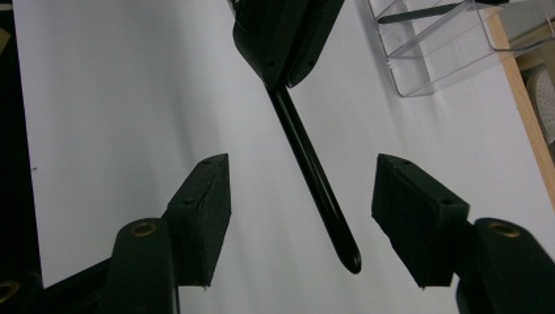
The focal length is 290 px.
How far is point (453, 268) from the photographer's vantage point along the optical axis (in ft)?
0.228

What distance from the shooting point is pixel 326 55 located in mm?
252

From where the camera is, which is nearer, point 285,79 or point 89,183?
point 285,79

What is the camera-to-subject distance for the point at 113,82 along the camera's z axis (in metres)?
0.174

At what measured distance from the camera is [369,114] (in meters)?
0.258

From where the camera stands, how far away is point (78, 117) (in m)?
0.162

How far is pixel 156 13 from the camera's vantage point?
19.5 cm

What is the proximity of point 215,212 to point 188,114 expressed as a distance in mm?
124

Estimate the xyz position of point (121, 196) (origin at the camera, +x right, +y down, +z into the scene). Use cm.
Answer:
(-8.9, 2.3, 16.2)

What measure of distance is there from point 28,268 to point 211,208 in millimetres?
128

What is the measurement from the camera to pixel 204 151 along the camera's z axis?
188 mm

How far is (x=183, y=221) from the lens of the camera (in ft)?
0.216

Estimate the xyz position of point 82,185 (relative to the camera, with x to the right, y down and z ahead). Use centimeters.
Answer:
(-10.7, 1.6, 15.6)

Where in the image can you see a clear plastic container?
(453,53)

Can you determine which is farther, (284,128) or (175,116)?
(175,116)

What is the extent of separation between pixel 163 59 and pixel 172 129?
49 millimetres

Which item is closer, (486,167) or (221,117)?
(221,117)

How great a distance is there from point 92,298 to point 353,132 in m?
0.219
